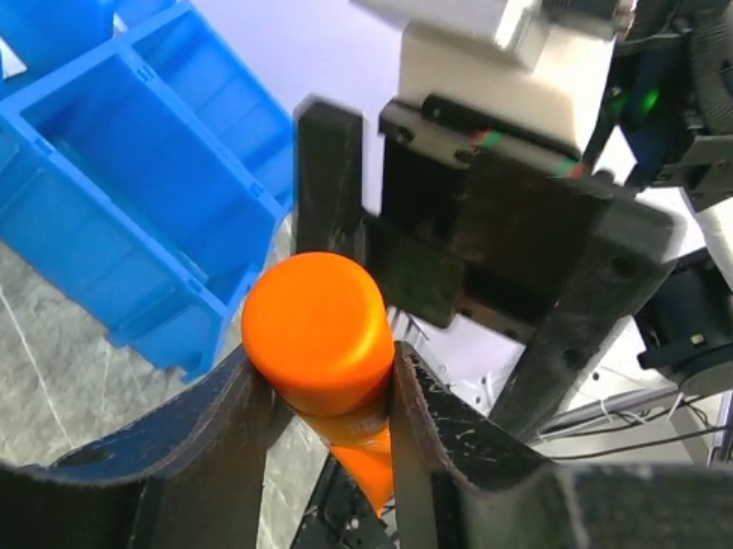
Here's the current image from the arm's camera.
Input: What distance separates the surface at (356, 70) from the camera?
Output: approximately 743 mm
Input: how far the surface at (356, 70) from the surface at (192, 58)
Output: approximately 209 mm
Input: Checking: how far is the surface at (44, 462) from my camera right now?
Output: approximately 400 mm
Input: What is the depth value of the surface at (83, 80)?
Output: approximately 461 mm
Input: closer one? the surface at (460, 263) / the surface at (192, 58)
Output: the surface at (460, 263)
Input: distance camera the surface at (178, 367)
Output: approximately 528 mm
